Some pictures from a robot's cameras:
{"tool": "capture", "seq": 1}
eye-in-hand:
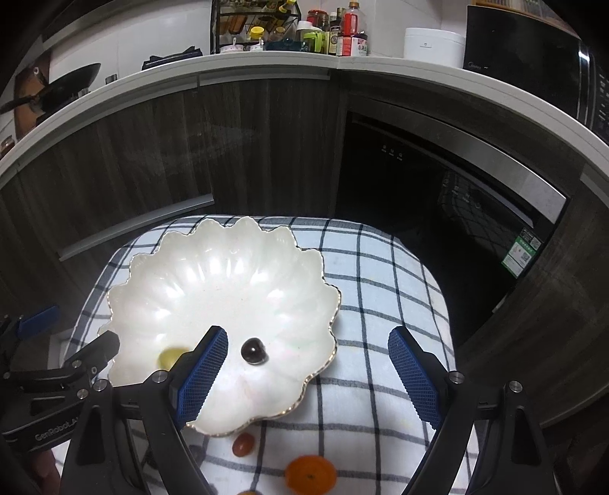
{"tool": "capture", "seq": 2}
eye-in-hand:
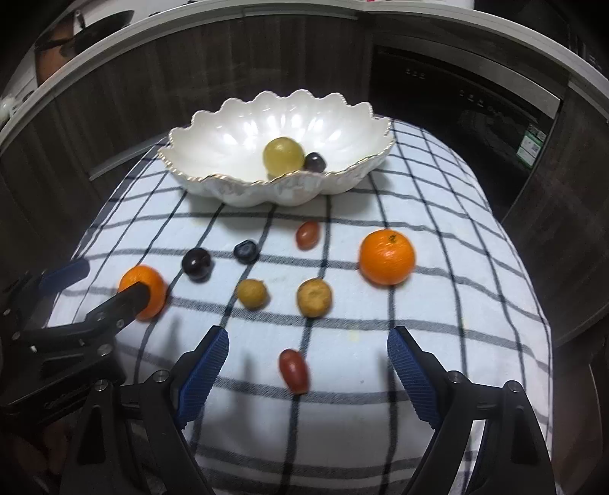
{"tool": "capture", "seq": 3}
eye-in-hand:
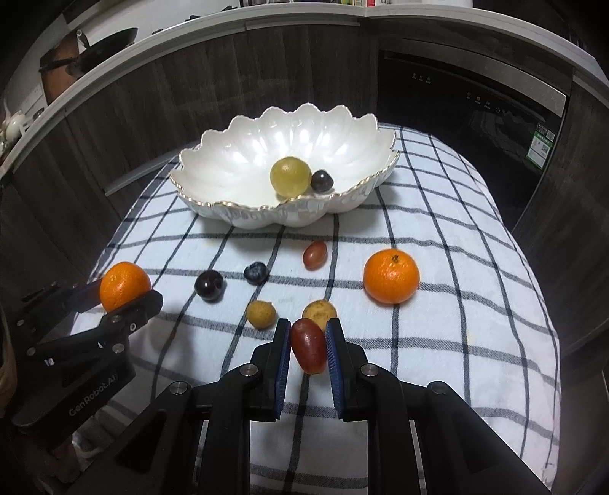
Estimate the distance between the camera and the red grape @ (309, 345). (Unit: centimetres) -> Approximately 10.6 cm
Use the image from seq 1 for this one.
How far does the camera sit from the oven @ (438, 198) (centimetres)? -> Approximately 41.8 cm
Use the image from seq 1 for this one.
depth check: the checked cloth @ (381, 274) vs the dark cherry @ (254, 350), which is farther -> The checked cloth
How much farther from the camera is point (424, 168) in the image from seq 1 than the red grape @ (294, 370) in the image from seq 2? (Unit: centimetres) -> 28.8 cm
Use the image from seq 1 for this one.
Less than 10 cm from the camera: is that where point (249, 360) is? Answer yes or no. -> No
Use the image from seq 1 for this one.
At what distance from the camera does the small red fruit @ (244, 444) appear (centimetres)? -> Approximately 16.8 cm
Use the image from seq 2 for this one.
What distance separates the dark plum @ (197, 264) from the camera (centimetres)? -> Approximately 17.6 cm
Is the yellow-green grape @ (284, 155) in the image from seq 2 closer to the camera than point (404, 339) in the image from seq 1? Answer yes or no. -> No
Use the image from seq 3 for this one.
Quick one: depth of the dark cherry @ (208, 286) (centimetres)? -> Approximately 19.0 cm
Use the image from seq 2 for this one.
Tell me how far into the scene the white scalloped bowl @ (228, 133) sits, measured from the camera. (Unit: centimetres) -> Approximately 31.4 cm
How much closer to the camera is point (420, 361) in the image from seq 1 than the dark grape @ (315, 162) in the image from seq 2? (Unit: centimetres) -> 17.1 cm
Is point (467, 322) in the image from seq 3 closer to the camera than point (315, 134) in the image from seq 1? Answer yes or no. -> Yes
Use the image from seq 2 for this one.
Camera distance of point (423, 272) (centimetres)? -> Approximately 18.8 cm
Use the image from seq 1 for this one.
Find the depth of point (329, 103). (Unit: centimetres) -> Approximately 56.6 cm
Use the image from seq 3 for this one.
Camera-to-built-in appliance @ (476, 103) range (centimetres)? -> Approximately 32.2 cm
